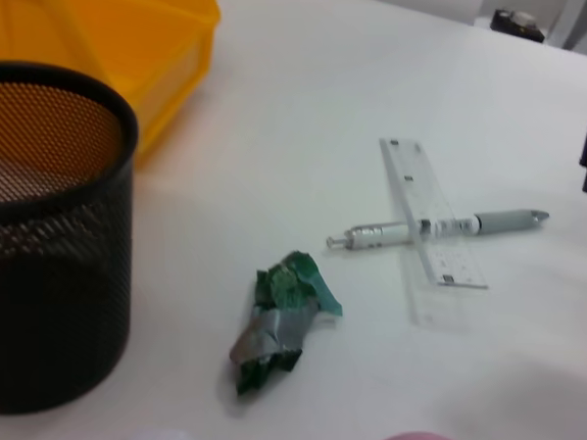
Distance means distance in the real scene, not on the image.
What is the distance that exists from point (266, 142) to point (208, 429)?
212 millimetres

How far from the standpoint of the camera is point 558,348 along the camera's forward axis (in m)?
0.308

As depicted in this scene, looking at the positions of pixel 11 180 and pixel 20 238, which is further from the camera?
pixel 11 180

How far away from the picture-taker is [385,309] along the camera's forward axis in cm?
30.8

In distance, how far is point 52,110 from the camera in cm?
23.8

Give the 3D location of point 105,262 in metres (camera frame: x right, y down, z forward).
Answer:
(-0.064, 0.015, 0.213)

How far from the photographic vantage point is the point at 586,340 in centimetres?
31.6

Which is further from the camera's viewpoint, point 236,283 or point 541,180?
point 541,180

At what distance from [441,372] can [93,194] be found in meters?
0.177

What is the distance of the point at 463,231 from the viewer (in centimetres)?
36.0

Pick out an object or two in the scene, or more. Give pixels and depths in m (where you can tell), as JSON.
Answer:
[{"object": "black mesh pen holder", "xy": [48, 233]}, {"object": "white desk", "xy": [325, 100], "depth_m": 0.467}, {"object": "silver pen", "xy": [385, 231], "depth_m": 0.342}, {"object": "clear ruler", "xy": [434, 225]}, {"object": "yellow trash can", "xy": [109, 39], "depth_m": 0.410}]

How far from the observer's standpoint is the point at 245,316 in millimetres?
289

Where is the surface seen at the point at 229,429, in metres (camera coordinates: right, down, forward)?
(-0.025, 0.082, 0.244)

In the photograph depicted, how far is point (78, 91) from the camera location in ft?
0.759

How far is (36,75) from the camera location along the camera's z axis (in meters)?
0.230

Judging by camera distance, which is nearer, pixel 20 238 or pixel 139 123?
pixel 20 238

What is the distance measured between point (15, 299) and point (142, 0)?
0.255 metres

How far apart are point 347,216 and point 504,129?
0.618 feet
